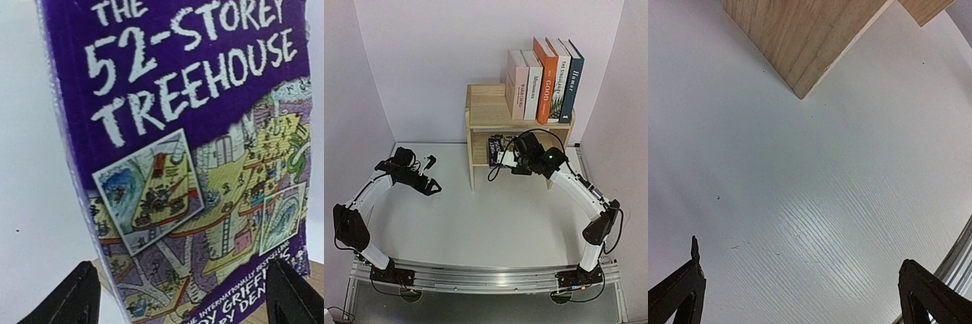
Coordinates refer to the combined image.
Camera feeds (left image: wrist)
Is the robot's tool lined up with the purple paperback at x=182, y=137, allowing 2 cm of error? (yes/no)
No.

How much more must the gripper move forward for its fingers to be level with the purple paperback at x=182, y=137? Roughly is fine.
4 cm.

